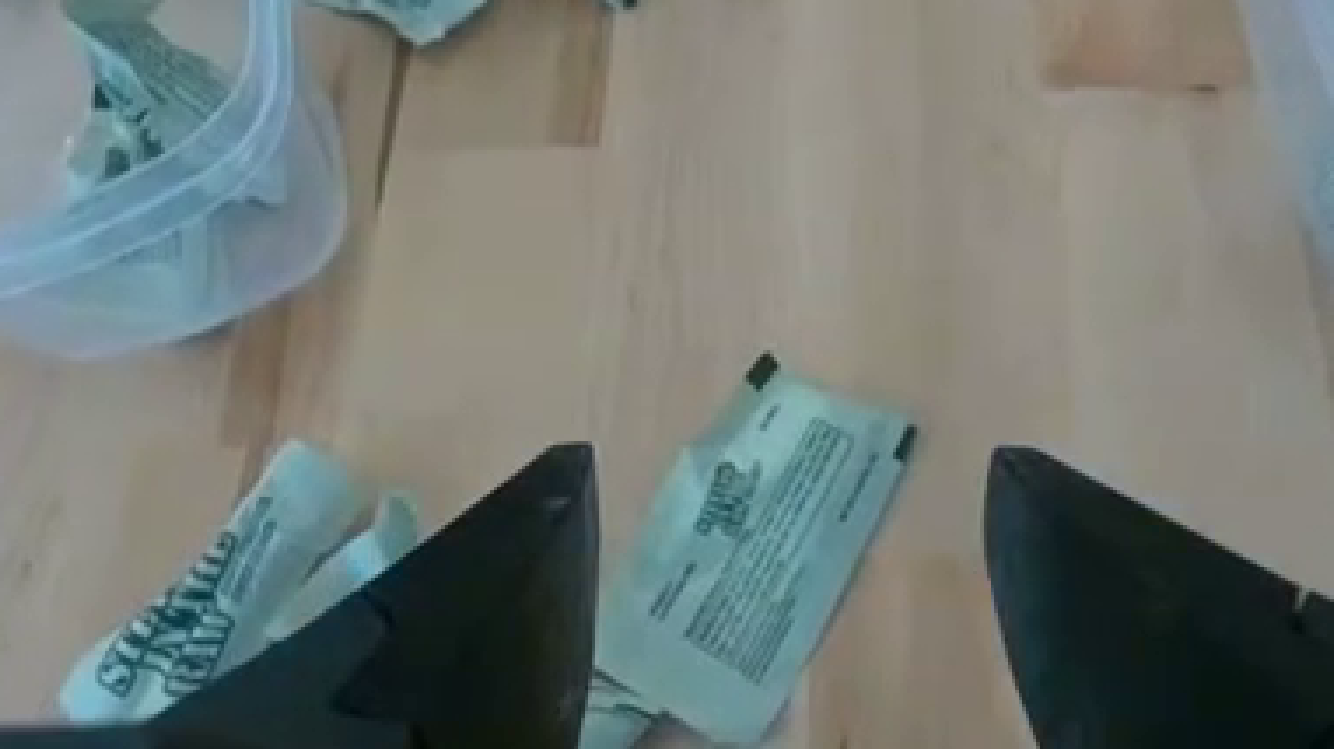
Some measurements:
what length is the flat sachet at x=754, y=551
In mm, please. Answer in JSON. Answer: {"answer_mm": 59}
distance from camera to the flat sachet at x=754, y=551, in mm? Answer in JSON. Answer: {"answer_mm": 186}
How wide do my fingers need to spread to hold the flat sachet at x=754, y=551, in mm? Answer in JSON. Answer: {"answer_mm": 35}
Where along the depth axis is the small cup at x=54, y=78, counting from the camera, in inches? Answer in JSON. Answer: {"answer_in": 9.8}
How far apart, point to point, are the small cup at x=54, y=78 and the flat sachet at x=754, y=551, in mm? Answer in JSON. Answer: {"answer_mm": 187}
